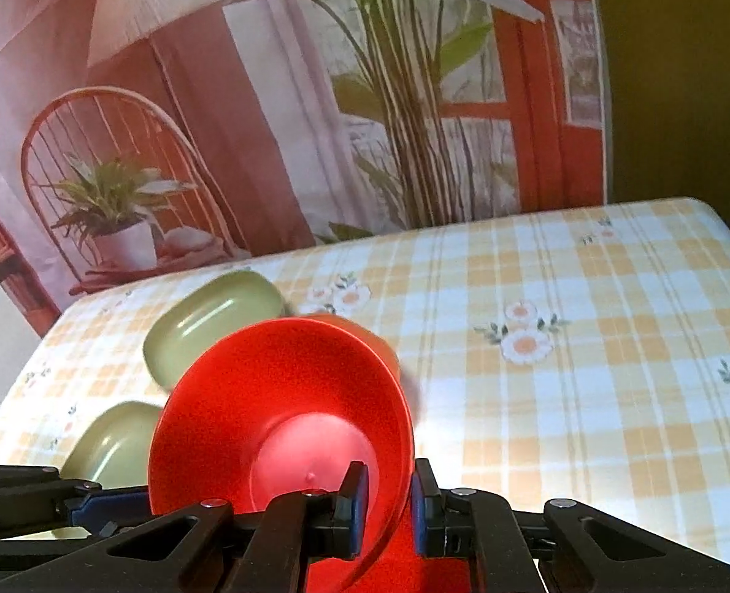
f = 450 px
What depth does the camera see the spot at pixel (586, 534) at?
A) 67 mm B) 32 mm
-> A
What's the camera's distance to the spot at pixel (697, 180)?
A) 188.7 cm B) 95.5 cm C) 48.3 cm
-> C
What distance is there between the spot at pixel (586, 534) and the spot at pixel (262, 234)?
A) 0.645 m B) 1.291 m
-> A
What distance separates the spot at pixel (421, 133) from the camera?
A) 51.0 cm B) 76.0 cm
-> A
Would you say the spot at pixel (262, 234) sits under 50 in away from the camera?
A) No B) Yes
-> B
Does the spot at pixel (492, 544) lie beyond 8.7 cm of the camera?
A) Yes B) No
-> B
